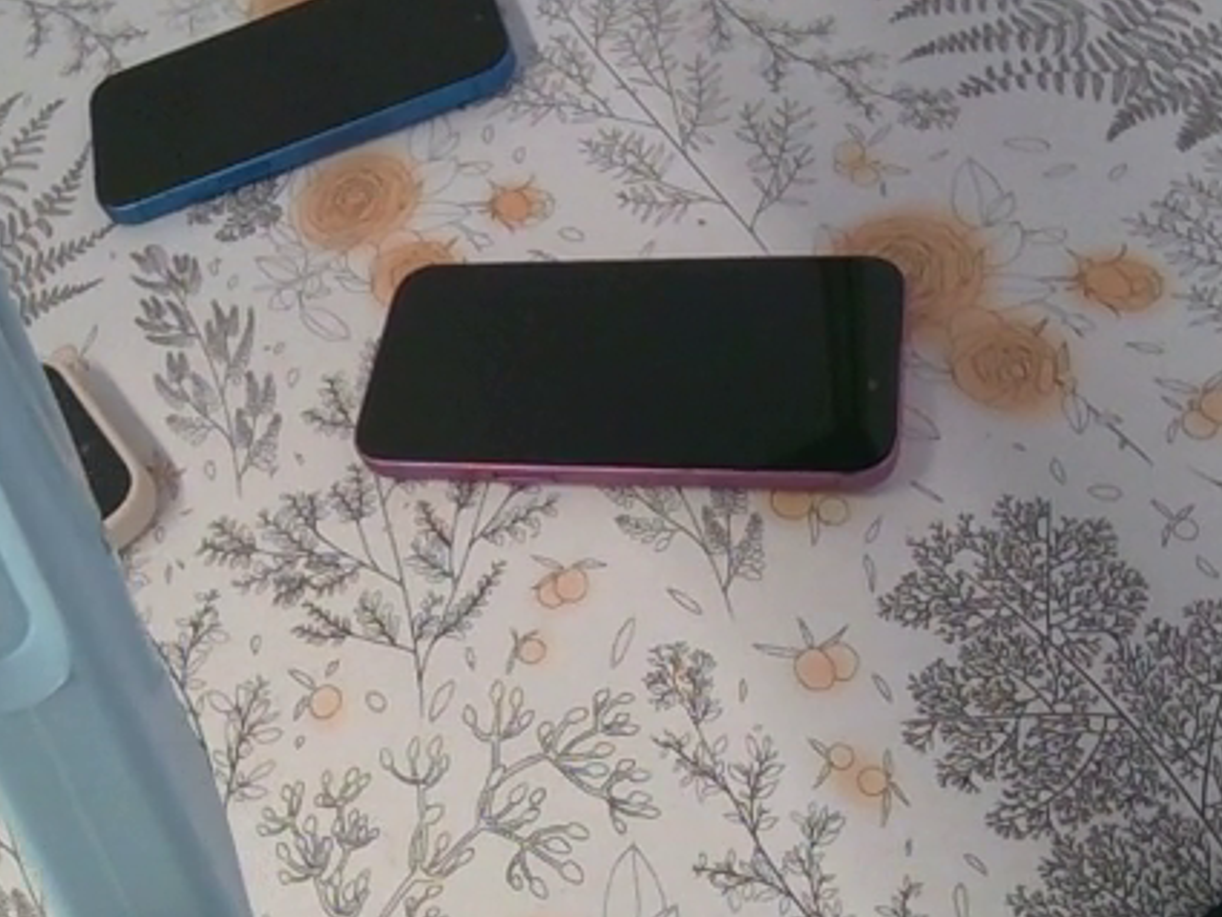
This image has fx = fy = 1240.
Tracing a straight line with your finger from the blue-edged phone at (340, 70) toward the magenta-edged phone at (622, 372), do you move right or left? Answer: Right
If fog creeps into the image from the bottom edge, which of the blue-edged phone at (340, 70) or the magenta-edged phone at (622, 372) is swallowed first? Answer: The magenta-edged phone
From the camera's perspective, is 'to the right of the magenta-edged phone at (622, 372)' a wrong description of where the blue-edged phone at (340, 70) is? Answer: Yes
